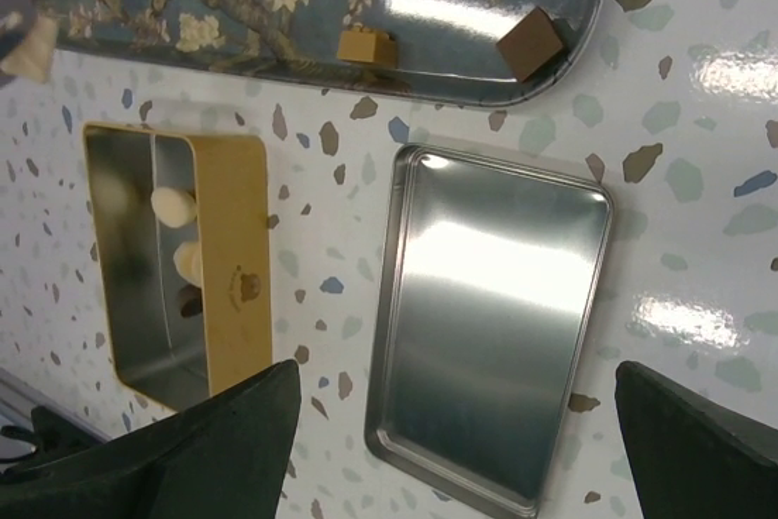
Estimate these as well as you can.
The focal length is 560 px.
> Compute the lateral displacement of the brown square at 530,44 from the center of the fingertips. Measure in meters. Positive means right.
0.030
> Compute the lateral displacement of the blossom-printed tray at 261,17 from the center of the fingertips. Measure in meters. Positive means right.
-0.115
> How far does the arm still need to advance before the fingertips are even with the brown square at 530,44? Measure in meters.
0.148
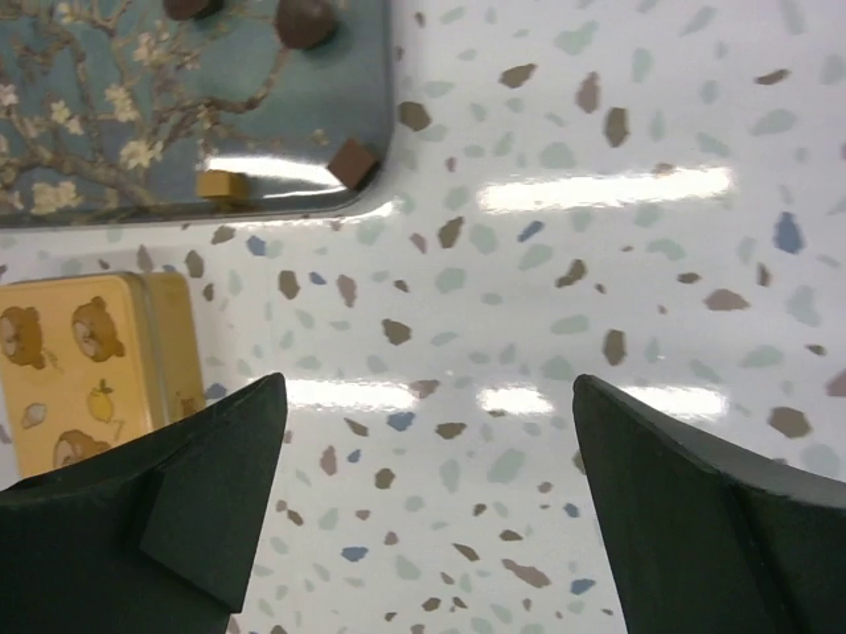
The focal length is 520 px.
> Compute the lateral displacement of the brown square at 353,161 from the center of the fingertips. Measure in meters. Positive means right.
-0.044
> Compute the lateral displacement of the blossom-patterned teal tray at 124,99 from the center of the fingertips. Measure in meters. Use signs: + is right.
-0.201
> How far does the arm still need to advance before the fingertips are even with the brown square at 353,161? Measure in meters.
0.174
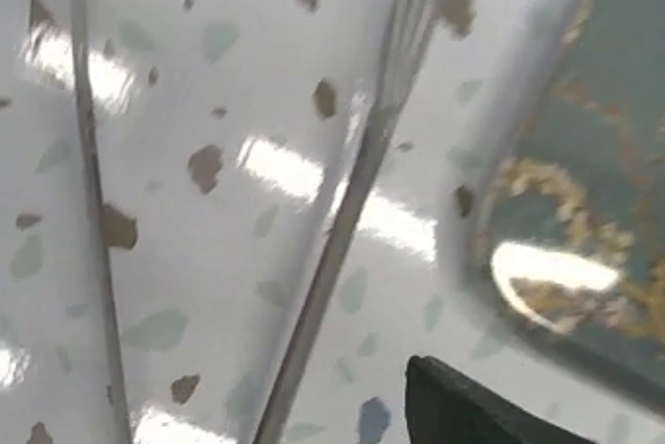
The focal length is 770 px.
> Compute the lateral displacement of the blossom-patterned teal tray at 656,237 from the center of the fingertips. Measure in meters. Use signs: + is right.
0.176
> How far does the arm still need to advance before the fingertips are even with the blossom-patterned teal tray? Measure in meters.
0.115
